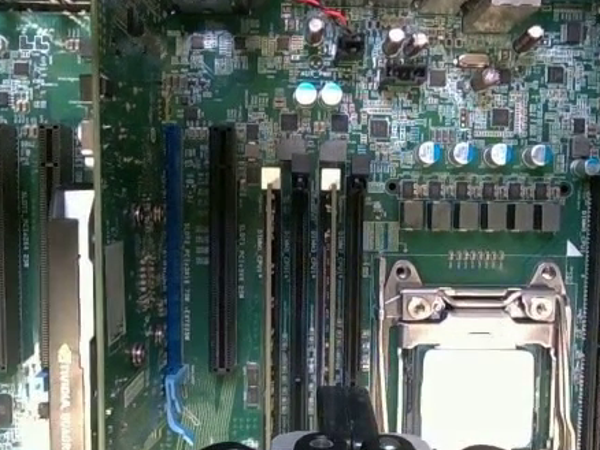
- viewer distance to the spot at pixel (436, 171) (inches): 8
- the spot at pixel (181, 394) camera range (inches): 8
- depth at the spot at pixel (280, 101) (inches): 8
- depth of the spot at pixel (507, 12) (inches): 7
